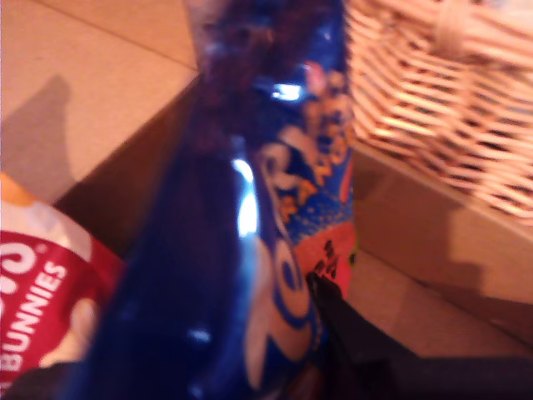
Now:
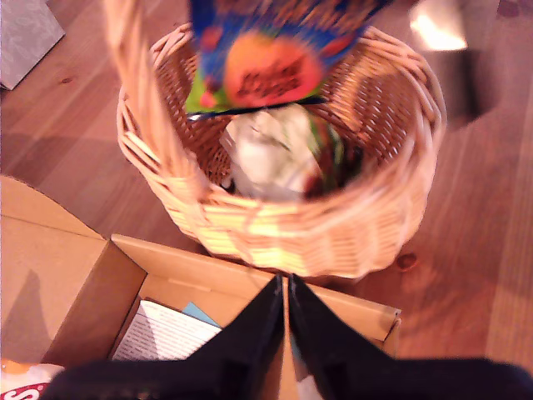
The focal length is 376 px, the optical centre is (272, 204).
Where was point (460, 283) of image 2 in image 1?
out of view
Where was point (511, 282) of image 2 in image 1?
out of view
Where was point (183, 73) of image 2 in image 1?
out of view
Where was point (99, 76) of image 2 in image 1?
out of view
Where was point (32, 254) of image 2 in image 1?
[64, 54]
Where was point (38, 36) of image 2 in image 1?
out of view
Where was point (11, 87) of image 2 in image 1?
out of view
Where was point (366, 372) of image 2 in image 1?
on the gripper
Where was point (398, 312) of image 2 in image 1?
out of view
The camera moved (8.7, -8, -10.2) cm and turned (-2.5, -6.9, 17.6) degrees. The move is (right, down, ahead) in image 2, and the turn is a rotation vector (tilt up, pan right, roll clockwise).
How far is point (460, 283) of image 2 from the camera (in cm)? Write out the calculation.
Match in image 1: out of view, so can't triangulate
Depth by eye ≈ 28.5 cm
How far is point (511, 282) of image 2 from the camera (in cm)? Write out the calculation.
Match in image 1: out of view, so can't triangulate
Depth by eye ≈ 28.1 cm
